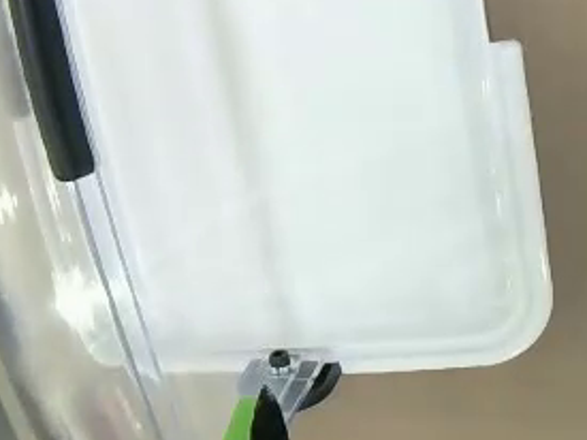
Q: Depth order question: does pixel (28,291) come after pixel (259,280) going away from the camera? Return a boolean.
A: False
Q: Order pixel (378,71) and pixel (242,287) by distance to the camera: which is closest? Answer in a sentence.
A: Of pixel (378,71) and pixel (242,287), nearest the camera position is pixel (378,71).
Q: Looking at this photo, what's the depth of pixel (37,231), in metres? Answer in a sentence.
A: From the viewpoint of this photo, pixel (37,231) is 0.275 m away.
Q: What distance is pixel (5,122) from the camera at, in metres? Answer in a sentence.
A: Looking through the camera, pixel (5,122) is about 0.258 m away.
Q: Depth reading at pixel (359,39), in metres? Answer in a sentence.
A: The photo places pixel (359,39) at a depth of 0.398 m.
